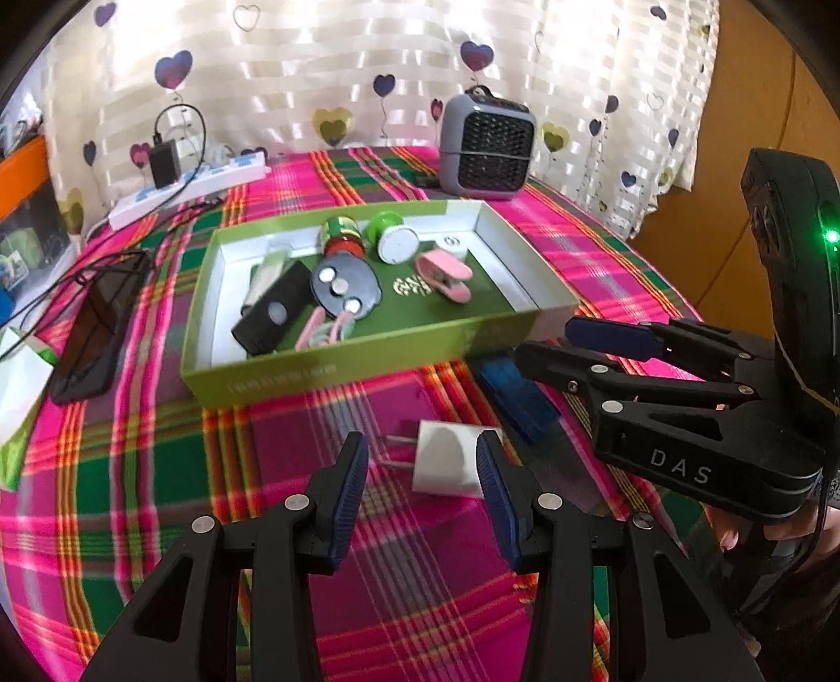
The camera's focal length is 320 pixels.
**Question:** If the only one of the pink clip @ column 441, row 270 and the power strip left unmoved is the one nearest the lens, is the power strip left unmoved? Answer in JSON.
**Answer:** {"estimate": "no"}

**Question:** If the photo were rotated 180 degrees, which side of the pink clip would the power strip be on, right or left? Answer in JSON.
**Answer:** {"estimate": "right"}

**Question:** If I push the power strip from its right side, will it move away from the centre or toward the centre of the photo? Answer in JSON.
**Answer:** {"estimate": "away from the centre"}

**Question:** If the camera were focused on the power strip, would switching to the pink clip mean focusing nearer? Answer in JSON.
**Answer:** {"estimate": "yes"}

